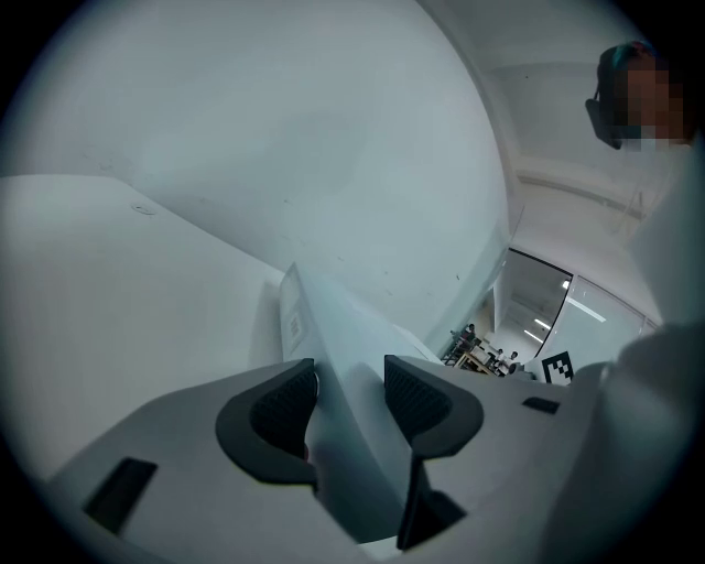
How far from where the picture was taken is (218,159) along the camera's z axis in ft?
1.119

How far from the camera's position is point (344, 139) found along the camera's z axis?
0.470m

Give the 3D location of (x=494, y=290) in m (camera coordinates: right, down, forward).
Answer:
(2.248, 0.166, 2.175)

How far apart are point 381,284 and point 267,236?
56.8 centimetres

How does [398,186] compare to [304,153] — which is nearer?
[304,153]

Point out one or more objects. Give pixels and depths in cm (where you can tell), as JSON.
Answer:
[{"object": "panel", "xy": [332, 362]}, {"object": "curved white wall", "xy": [275, 132], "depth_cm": 37.8}]

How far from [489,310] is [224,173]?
14.547 feet

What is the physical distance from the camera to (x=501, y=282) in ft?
7.325

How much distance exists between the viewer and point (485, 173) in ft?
2.777

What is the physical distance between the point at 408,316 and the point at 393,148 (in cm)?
96.4

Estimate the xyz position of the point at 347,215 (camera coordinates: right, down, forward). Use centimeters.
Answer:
(-1.8, -24.3, 60.2)

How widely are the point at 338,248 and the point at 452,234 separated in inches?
29.45

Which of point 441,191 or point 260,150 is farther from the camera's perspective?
point 441,191

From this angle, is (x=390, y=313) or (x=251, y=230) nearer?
(x=251, y=230)

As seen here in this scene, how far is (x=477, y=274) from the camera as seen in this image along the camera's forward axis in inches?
53.41

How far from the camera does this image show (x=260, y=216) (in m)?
0.474

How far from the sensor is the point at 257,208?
0.459m

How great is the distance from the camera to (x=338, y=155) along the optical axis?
0.489 m
